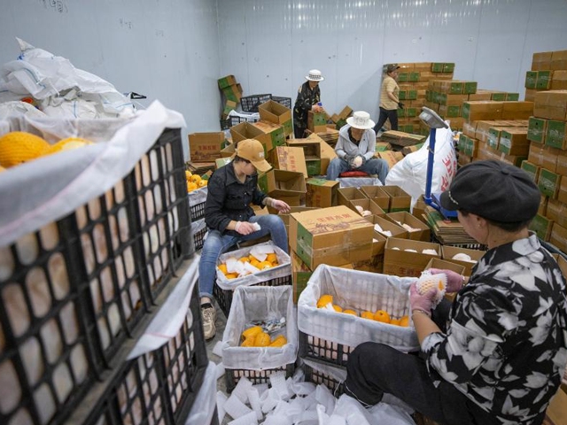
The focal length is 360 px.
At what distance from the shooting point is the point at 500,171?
3.99 ft

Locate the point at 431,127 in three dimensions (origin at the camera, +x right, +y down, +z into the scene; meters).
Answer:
(1.30, -0.75, 3.12)

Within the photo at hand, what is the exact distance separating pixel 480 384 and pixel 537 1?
959cm

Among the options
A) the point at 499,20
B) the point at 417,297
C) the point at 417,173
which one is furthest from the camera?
the point at 499,20

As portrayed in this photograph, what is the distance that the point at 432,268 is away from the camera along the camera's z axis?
6.38 ft

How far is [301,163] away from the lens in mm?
4369

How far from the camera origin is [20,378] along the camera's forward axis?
57 centimetres

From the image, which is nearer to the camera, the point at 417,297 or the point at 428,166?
the point at 417,297

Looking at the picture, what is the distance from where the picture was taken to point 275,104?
5.00 meters

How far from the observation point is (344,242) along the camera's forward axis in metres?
2.14

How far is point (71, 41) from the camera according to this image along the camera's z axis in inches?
113

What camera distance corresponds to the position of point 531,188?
118 cm

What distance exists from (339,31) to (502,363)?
331 inches

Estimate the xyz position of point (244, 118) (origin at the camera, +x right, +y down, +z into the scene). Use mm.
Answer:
(-708, -1721, 6705)

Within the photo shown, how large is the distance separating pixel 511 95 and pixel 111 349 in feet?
23.6

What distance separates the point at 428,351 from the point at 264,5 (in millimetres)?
8328

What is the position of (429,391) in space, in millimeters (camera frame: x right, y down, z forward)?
(580, 713, 1419)

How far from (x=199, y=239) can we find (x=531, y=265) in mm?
2706

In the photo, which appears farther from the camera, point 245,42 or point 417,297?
point 245,42

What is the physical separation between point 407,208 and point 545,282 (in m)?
2.27

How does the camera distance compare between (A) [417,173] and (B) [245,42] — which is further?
(B) [245,42]

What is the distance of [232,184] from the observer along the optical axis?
273 cm

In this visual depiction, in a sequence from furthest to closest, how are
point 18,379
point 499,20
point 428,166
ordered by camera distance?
point 499,20, point 428,166, point 18,379
